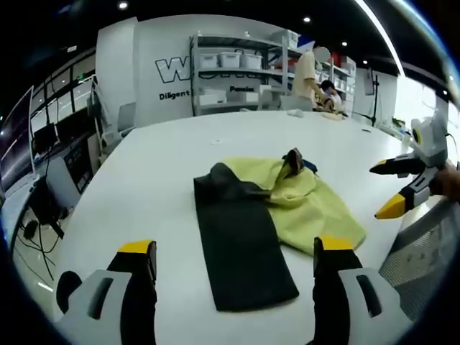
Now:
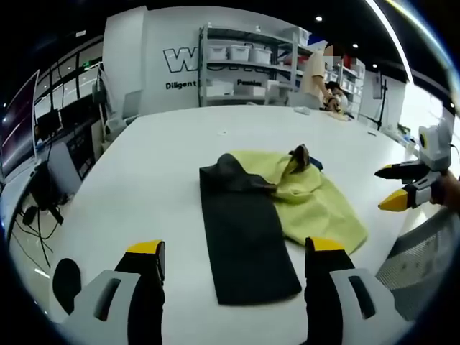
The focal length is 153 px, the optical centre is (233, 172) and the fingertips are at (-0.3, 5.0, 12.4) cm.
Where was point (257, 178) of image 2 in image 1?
[251, 185]
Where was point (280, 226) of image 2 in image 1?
[275, 232]
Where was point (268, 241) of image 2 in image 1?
[264, 247]
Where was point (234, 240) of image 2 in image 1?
[230, 247]
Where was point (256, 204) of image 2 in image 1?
[251, 211]
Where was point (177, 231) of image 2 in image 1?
[174, 239]
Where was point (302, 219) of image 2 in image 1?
[297, 223]
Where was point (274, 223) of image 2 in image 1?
[269, 229]
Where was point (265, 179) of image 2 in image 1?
[259, 185]
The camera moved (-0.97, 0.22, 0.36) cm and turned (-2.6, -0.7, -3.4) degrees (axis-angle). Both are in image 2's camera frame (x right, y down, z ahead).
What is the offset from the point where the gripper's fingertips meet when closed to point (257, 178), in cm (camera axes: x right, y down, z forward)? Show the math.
Match in image 1: (251, 185)
Lens distortion: small
Without the rotation = (251, 185) rotated by (2.6, 0.7, 3.4) degrees = (252, 179)
Parallax in x = 252 - 257 = -5 px, too small to triangulate
Depth ~ 28.3 cm
Right of the camera = (x - centre x) * depth / focal length = (257 - 233) * 28.3 / 153 = 4.4 cm
Down from the camera = (y - centre y) * depth / focal length = (178 - 172) * 28.3 / 153 = 1.1 cm
Offset = (right, down, depth) - fingertips = (4.4, 1.1, 28.3) - (-0.3, 5.0, 12.4) = (4.7, -3.9, 15.9) cm
Between the fingers? no
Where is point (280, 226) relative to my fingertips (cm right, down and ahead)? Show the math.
Match in image 1: (275, 232)
Lens distortion: small
Without the rotation = (275, 232) rotated by (2.6, 0.7, 3.4) degrees = (273, 227)
Parallax in x = 273 - 280 = -7 px, too small to triangulate
Depth ~ 20.8 cm
Right of the camera ~ 6.9 cm
Down from the camera ~ 8.0 cm
Offset = (right, down, depth) - fingertips = (6.9, 8.0, 20.8) - (-0.3, 5.0, 12.4) = (7.2, 3.0, 8.4) cm
Between the fingers? no
